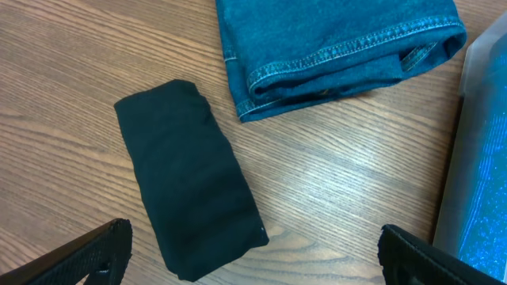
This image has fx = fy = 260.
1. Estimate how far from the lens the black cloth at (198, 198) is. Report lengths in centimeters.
That's 24.0cm.
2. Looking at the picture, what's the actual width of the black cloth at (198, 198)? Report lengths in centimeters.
Roughly 9.9cm.
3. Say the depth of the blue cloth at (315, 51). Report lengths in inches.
Depth: 8.7in.
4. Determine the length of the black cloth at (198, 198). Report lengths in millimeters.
Probably 186mm.
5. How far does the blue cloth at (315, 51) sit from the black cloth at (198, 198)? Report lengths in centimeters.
About 16.9cm apart.
